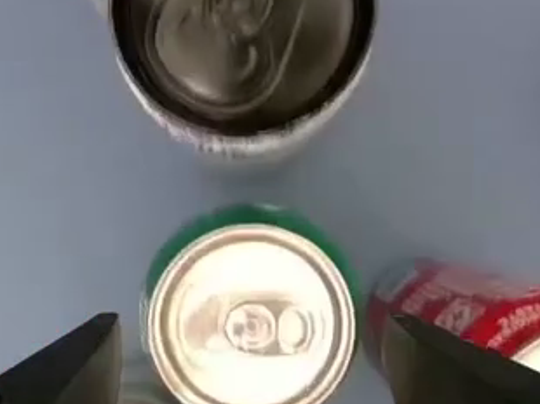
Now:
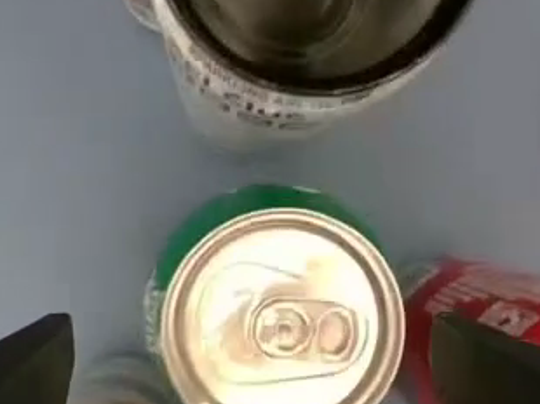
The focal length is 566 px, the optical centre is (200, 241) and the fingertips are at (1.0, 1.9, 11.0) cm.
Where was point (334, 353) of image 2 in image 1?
[295, 346]
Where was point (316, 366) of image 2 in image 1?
[280, 357]
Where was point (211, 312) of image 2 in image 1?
[190, 315]
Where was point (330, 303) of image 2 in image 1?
[289, 304]
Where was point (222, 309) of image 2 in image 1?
[198, 311]
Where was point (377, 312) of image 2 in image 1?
[331, 310]
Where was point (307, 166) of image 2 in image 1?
[286, 181]
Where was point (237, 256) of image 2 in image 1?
[210, 267]
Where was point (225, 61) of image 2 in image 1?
[177, 115]
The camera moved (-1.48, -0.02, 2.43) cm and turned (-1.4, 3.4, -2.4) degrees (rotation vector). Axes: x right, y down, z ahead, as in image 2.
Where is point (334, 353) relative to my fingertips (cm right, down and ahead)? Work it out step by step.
Same point in image 1: (295, 346)
Lens distortion: small
Without the rotation = (295, 346) rotated by (1.4, -3.4, 2.4) degrees = (256, 334)
Parallax in x = 256 - 334 = -78 px
Pixels from centre = 256 - 200 = 56 px
Depth = (focal length · move right - pixels from centre · move ahead) / parallax = (566 · (-1.48) - 56 · 2.43) / (-78) = (-837.68 - 136.08) / (-78) = -973.76 / (-78) = 12.5 cm
Right of the camera = (x - centre x) · depth / focal length = (334 - 200) · 12.5 / 566 = 3.0 cm
Down from the camera = (y - centre y) · depth / focal length = (353 - 241) · 12.5 / 566 = 2.5 cm
Offset = (right, down, depth) - fingertips = (3.0, 2.5, 12.5) - (1.0, 1.9, 11.0) = (2.0, 0.6, 1.5) cm
Is that point where the fingertips would close? maybe
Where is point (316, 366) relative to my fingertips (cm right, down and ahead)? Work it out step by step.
Same point in image 1: (280, 357)
Lens distortion: small
Without the rotation = (280, 357) rotated by (1.4, -3.4, 2.4) degrees = (241, 344)
Parallax in x = 241 - 316 = -75 px
Pixels from centre = 241 - 200 = 41 px
Depth = (focal length · move right - pixels from centre · move ahead) / parallax = (566 · (-1.48) - 41 · 2.43) / (-75) = (-837.68 - 99.63) / (-75) = -937.31 / (-75) = 12.5 cm
Right of the camera = (x - centre x) · depth / focal length = (316 - 200) · 12.5 / 566 = 2.6 cm
Down from the camera = (y - centre y) · depth / focal length = (366 - 241) · 12.5 / 566 = 2.8 cm
Offset = (right, down, depth) - fingertips = (2.6, 2.8, 12.5) - (1.0, 1.9, 11.0) = (1.6, 0.9, 1.5) cm
Is that point where the fingertips would close? maybe
